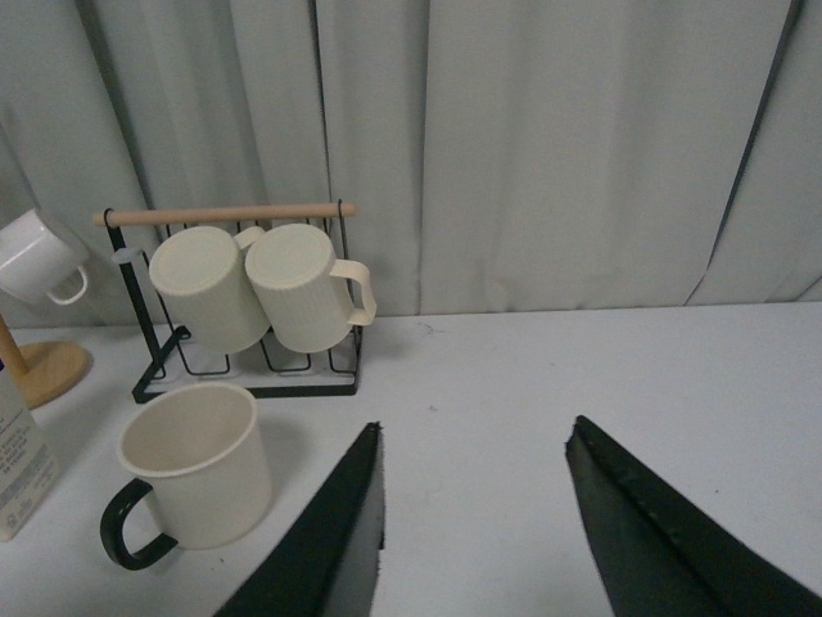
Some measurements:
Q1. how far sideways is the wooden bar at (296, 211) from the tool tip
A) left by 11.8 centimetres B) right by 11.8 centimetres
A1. A

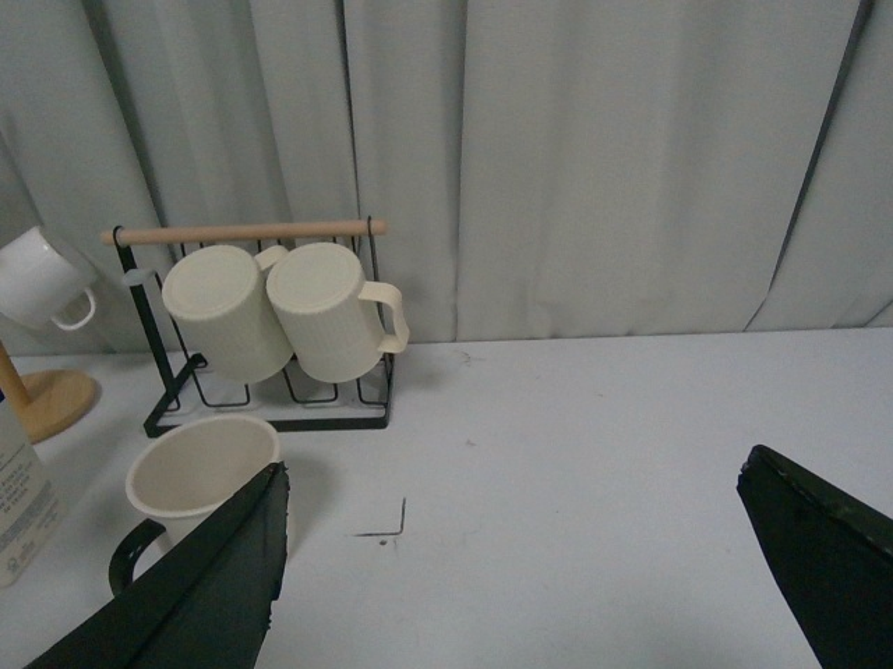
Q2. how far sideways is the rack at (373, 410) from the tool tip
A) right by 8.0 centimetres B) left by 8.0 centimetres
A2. B

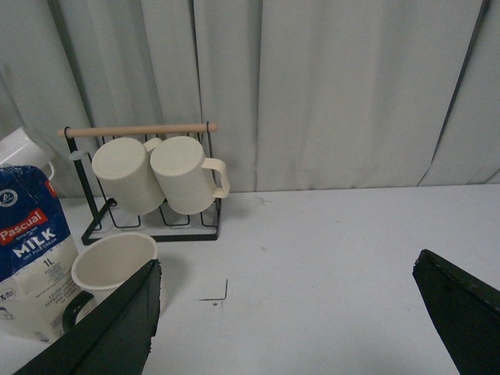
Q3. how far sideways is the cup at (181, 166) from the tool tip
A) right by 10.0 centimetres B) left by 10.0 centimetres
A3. B

